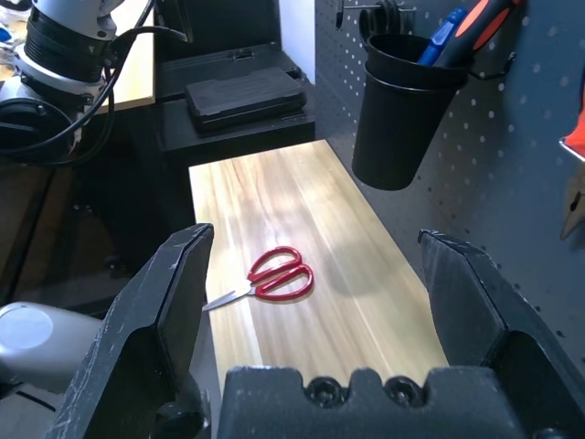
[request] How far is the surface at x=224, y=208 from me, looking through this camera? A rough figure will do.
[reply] Roughly 63 centimetres.
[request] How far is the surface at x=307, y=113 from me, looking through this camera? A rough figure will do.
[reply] Roughly 110 centimetres.
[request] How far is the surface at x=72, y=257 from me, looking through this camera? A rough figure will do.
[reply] Roughly 136 centimetres.
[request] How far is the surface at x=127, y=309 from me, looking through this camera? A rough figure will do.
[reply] Roughly 8 centimetres.
